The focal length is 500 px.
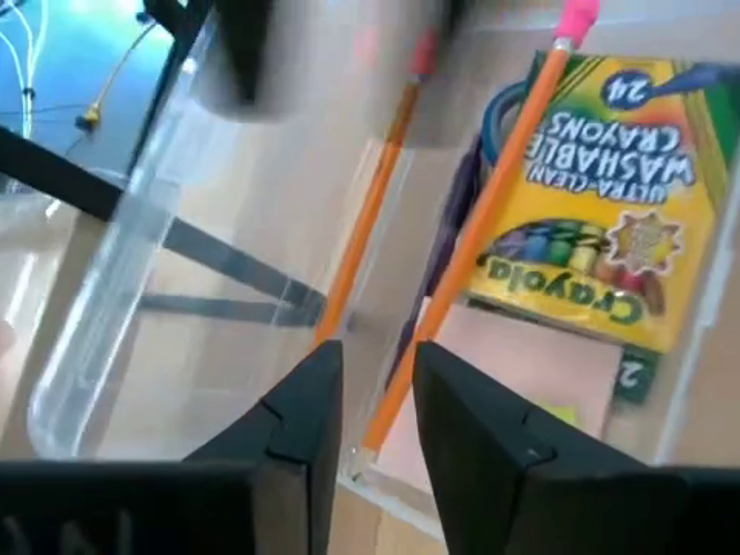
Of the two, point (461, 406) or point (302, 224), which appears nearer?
point (461, 406)

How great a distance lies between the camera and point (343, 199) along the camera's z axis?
28.3 cm

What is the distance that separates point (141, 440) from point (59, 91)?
2.495 metres

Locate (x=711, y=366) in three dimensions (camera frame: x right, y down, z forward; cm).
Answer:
(11.7, 3.0, 17.8)

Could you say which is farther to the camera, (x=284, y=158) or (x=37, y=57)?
(x=37, y=57)

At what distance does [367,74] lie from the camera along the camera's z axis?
309 millimetres

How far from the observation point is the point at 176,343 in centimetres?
30.4

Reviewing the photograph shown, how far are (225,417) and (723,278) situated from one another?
0.232m

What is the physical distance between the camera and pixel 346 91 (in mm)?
313

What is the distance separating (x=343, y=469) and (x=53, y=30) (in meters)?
3.111

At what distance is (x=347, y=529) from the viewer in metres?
0.216

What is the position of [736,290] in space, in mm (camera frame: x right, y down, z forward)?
(127, 5, 182)

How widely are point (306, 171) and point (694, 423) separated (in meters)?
0.227

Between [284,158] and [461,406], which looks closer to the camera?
[461,406]

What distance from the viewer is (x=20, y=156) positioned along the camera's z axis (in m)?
0.124

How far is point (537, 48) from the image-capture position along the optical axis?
25.3 cm

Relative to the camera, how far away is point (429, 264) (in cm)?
24.1
